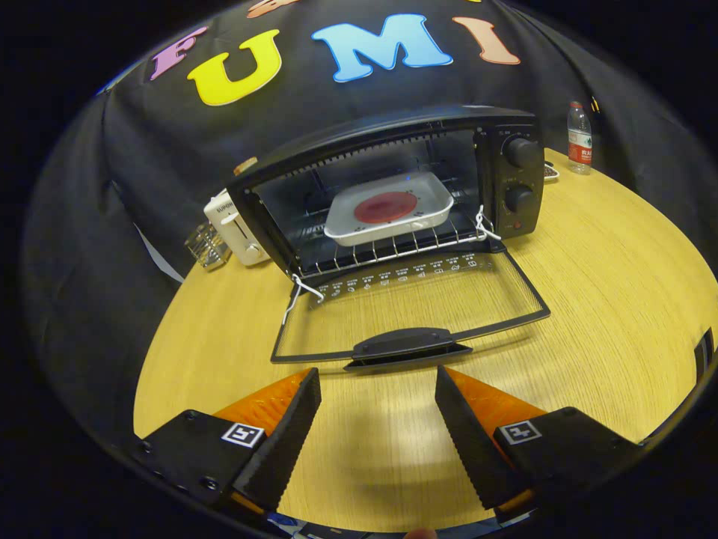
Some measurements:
Query: What distance separates the spot at <559, 195> from the camera? (Unit: centimetres) Number only.
Result: 28.9
Query: Is the separation between the spot at <253, 401> and the camera under 4.1 centimetres? True or false?
Result: false
Query: What's the distance to the spot at <308, 113> from the camera position? (Unit: centimetres) Number only.
Result: 52.1
